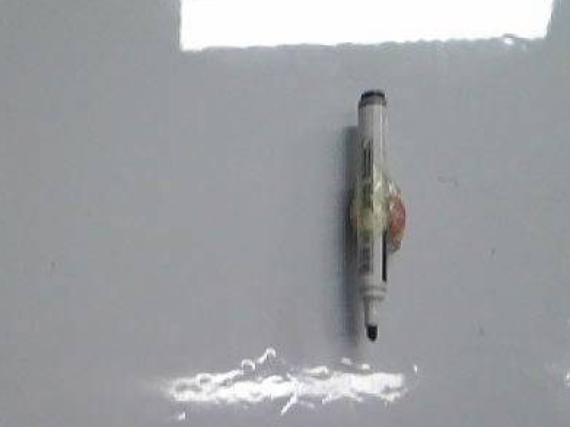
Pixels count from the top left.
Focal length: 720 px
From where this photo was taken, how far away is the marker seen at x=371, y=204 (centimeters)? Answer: 37.0 cm.
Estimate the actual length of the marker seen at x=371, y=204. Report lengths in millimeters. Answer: 132 mm.
